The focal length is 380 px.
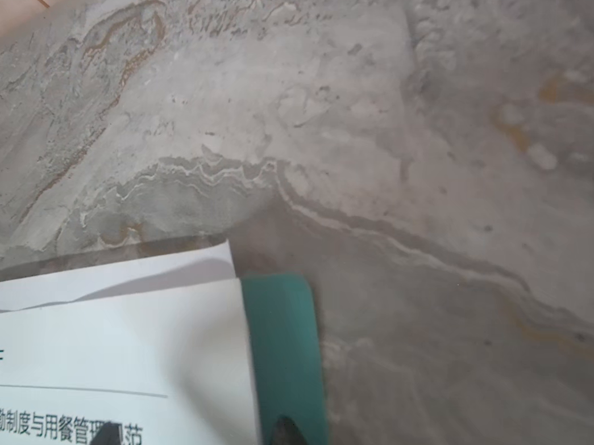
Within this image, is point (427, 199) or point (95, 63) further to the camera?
point (95, 63)

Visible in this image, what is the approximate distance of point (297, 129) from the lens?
12.3cm

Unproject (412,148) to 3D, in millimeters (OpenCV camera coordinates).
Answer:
(28, -18, 112)

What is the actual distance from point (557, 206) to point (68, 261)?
0.523 feet

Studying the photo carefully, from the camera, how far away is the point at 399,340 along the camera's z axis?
0.341 feet

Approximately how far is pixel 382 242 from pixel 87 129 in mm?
133

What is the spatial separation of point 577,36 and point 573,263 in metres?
0.047

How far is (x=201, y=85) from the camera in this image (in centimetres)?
13.9

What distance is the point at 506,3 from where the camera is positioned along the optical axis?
4.39 inches

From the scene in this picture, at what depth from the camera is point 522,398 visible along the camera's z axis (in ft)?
0.313

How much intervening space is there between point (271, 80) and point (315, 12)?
2.3cm

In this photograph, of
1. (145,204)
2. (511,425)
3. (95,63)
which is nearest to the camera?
(511,425)

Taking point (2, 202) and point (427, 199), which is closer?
point (427, 199)

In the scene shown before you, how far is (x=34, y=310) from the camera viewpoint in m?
0.143

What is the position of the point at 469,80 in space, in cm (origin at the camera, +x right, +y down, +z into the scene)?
(4.0, -3.3, 11.1)

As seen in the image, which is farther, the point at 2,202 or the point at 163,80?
the point at 2,202

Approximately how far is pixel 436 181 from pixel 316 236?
0.032 m

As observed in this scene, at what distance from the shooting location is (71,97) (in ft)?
0.542

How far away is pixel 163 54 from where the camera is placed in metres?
0.149

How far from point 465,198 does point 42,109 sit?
7.43 inches

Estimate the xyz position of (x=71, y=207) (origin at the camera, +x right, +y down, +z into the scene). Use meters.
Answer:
(-0.101, -0.007, 0.152)

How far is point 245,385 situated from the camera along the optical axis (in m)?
0.108

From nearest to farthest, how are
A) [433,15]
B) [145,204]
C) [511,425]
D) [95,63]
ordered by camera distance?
1. [511,425]
2. [433,15]
3. [145,204]
4. [95,63]
